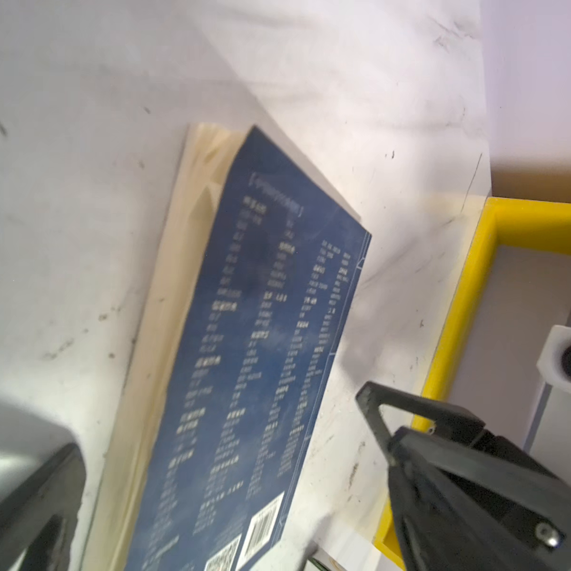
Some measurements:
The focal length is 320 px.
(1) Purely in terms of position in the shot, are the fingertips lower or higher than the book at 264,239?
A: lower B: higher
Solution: A
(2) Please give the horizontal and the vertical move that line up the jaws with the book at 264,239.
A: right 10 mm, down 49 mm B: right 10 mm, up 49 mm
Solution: B
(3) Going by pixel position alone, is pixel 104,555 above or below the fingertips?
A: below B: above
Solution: A
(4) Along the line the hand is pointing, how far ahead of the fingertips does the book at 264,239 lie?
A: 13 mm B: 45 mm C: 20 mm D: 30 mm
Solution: B
